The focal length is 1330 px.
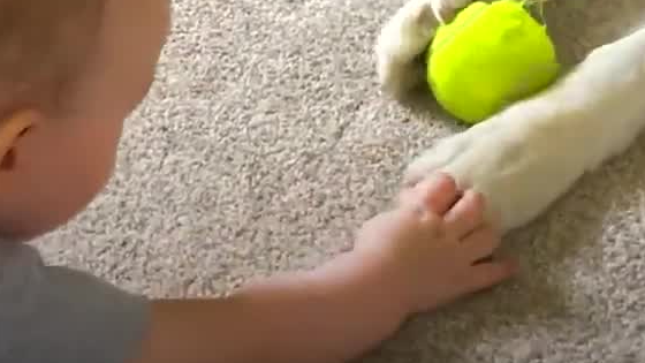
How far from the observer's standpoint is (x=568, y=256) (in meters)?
0.83

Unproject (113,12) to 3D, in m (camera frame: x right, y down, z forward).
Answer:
(-0.10, -0.08, 0.65)

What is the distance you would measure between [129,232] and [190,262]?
0.16ft

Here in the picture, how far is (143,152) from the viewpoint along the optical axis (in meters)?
0.90

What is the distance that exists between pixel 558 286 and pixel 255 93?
0.26 metres

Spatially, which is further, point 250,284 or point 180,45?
point 180,45

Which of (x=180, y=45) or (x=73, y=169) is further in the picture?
(x=180, y=45)

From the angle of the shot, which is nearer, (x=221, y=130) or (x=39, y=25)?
(x=39, y=25)

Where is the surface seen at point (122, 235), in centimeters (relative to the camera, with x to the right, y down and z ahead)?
(-13, 4, 86)

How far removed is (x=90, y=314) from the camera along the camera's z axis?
2.29ft

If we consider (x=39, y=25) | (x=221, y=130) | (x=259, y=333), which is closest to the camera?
(x=39, y=25)

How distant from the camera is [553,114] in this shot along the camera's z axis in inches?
34.5

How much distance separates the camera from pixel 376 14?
3.27ft

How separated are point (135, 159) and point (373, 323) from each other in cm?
21

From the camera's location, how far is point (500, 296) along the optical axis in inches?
32.2

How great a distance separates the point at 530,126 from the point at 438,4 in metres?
0.12

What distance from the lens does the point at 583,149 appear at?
870 millimetres

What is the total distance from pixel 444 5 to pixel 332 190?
0.16 m

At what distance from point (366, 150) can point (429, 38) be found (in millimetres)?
96

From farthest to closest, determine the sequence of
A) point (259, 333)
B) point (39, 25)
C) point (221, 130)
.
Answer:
point (221, 130)
point (259, 333)
point (39, 25)

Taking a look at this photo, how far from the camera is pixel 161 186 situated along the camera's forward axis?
0.88 meters

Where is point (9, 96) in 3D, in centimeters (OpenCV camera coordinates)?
(-15, -4, 63)

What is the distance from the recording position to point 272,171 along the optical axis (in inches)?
35.1
